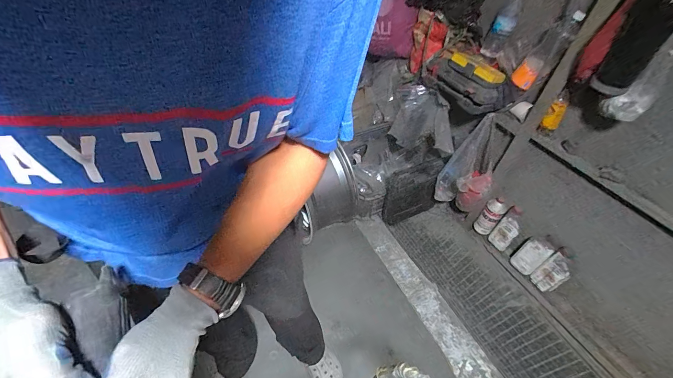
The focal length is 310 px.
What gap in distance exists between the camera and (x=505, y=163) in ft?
4.055

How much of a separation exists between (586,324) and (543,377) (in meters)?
0.287

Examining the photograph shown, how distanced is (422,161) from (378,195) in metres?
0.291

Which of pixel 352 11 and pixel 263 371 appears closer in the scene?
pixel 352 11

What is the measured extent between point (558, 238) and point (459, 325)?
1.699ft

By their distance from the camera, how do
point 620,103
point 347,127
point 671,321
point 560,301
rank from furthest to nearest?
1. point 560,301
2. point 671,321
3. point 620,103
4. point 347,127

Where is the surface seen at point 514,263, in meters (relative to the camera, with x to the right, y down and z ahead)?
(0.759, 0.319, 1.304)

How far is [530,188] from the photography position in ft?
3.977

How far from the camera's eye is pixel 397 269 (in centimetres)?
133.6

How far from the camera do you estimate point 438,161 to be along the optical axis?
54.86 inches

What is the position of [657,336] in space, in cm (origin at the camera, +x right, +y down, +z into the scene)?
(110.3, 50.7, 105.1)

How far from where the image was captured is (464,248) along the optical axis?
1.430m

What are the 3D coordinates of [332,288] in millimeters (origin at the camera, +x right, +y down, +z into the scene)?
(-16, 395, 1212)

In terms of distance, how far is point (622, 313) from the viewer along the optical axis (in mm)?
1126

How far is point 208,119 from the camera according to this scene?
8.79 inches

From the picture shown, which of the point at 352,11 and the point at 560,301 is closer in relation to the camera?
the point at 352,11

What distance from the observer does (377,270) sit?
1310 millimetres

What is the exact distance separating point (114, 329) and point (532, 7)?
1.378 m

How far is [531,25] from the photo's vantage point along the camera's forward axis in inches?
41.19

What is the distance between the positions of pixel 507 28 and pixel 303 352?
51.57 inches

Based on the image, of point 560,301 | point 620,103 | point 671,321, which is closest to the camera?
point 620,103

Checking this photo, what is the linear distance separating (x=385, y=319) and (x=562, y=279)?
2.266 ft
